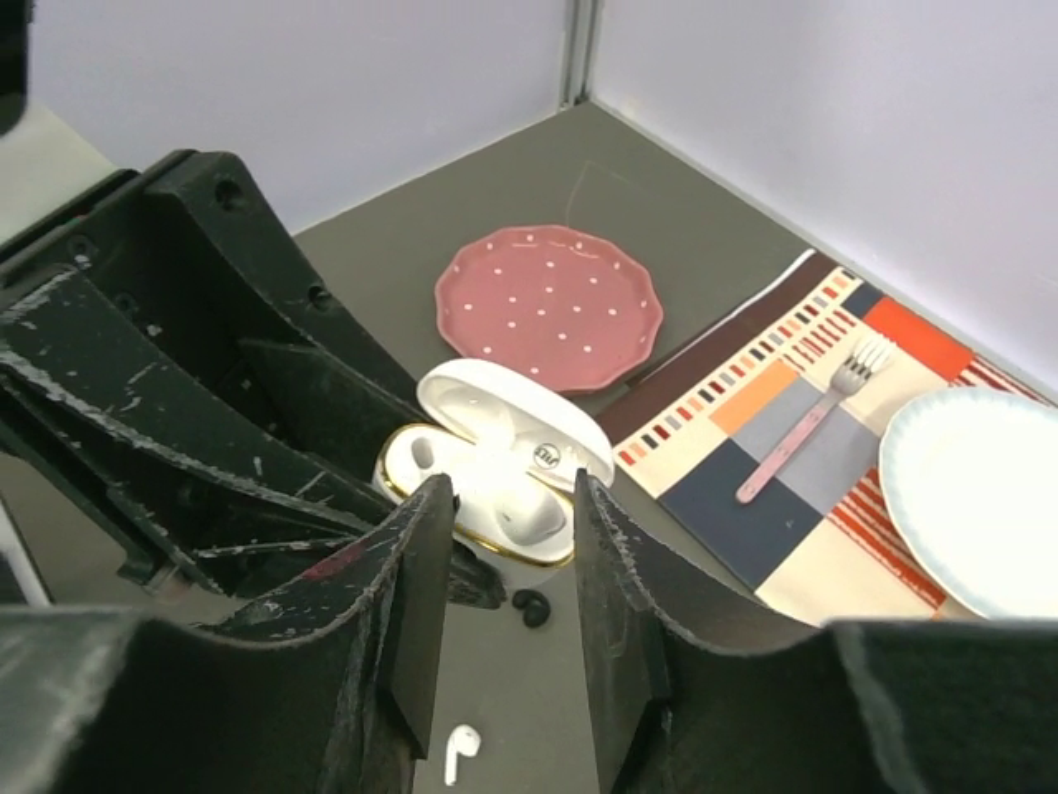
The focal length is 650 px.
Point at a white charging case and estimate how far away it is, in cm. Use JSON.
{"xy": [513, 439], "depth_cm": 16.1}
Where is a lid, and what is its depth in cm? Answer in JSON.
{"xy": [480, 397], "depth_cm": 15.5}
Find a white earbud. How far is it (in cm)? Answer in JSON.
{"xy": [465, 743], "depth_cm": 38.1}
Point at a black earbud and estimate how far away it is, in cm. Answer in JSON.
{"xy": [531, 602], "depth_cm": 42.8}
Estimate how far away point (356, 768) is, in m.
0.068
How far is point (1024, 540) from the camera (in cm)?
46.4
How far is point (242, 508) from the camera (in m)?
0.167
